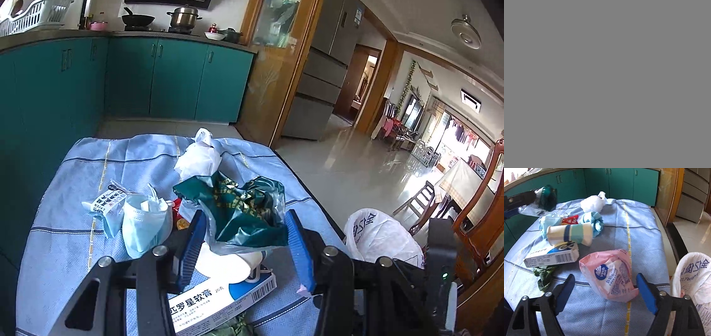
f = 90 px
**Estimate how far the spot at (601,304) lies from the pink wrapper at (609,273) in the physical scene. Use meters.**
0.059 m

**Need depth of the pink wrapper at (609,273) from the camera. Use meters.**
0.107 m

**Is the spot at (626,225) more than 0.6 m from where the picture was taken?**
Nope

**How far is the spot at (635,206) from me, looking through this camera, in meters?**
0.351 m

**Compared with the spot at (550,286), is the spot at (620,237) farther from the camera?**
Yep

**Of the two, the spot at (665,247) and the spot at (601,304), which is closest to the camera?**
The spot at (601,304)

